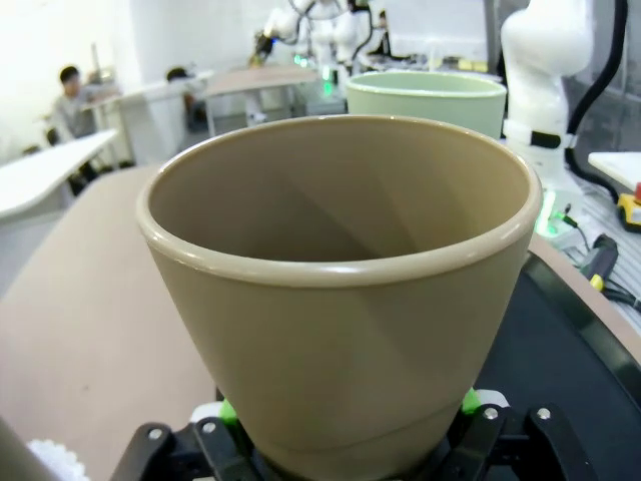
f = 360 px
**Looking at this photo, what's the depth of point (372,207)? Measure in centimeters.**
12.6 cm

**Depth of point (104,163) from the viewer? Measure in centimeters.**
301.0 cm

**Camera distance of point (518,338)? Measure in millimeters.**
222 mm

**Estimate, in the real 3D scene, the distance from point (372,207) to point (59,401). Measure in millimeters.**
249 mm

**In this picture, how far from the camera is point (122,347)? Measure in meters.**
0.244 m

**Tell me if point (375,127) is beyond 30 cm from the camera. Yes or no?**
no

